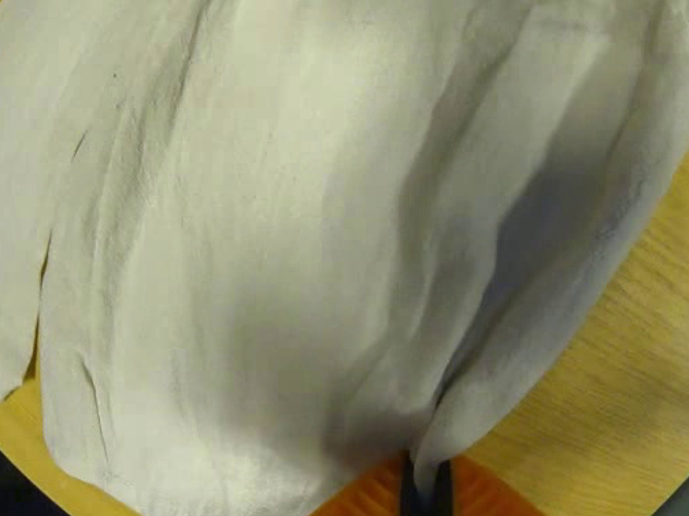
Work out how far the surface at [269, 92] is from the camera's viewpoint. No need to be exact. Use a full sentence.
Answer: The depth of the surface at [269, 92] is 5 in.
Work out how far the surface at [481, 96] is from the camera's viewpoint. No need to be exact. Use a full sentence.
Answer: The picture puts the surface at [481, 96] at a depth of 4 in.
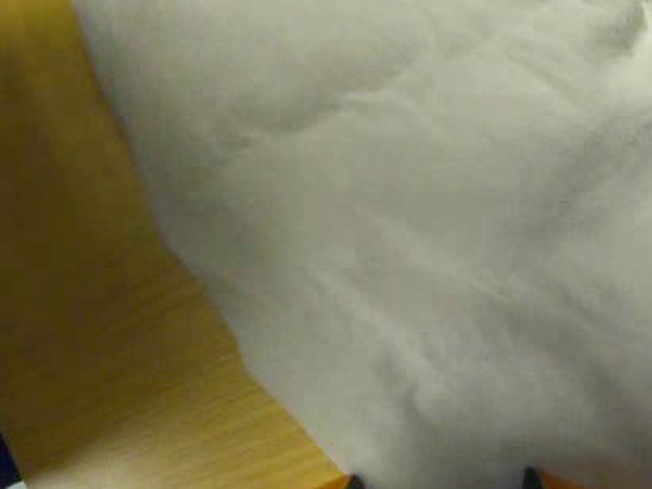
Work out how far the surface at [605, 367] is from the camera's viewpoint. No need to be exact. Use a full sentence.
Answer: The depth of the surface at [605, 367] is 6 in.
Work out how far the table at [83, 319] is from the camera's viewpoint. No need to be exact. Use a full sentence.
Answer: The picture puts the table at [83, 319] at a depth of 7 in.
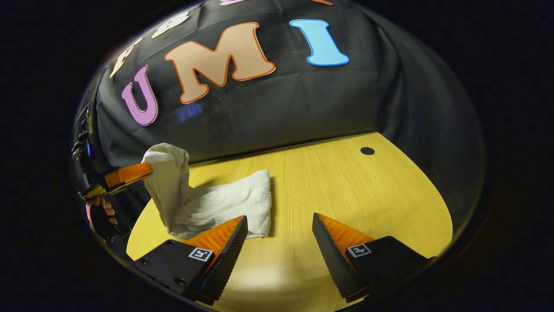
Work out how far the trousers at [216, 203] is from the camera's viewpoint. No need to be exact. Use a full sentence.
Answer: The depth of the trousers at [216, 203] is 13 in.
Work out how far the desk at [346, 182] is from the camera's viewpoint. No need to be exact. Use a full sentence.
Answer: The picture puts the desk at [346, 182] at a depth of 14 in.
